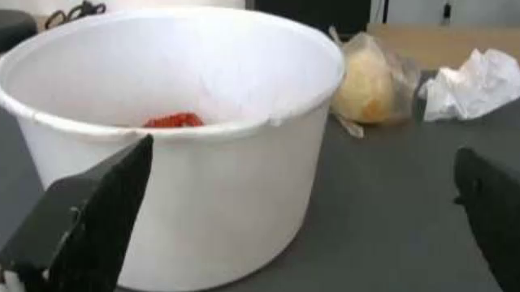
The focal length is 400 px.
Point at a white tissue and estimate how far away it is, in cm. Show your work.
Location: (490, 80)
Edges: (460, 68), (483, 114)
Size in the image = sqrt((483 - 460)^2 + (114 - 68)^2) = 51 px
True size: about 5.2 cm
Depth = focal length * true size / size in the image = 400 * 5.2 / 51 = 40.8 cm
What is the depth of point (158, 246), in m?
0.221
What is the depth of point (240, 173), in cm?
20.7
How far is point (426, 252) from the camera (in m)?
0.272
